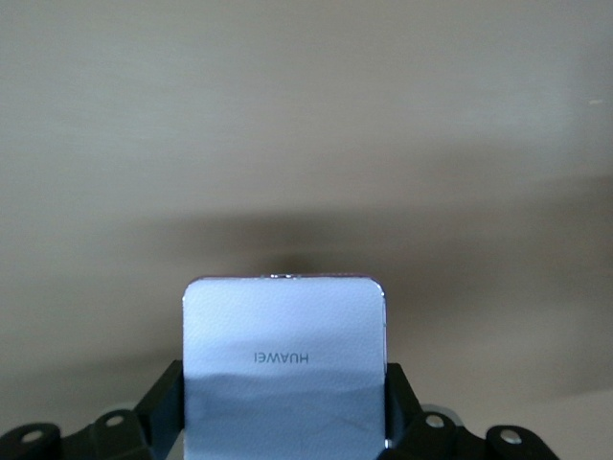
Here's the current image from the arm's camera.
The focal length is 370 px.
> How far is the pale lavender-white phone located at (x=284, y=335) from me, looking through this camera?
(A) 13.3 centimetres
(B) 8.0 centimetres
(A) 13.3 centimetres
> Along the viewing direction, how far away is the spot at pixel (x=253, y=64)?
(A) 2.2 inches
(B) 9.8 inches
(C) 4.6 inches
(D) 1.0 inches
(B) 9.8 inches
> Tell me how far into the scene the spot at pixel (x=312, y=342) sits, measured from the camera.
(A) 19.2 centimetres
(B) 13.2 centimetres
(B) 13.2 centimetres
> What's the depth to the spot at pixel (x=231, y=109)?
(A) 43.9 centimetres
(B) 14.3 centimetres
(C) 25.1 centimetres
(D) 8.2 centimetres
(C) 25.1 centimetres
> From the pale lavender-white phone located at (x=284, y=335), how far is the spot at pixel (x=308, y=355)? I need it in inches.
0.4 inches.
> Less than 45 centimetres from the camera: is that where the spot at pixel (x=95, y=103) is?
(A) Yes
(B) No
(A) Yes
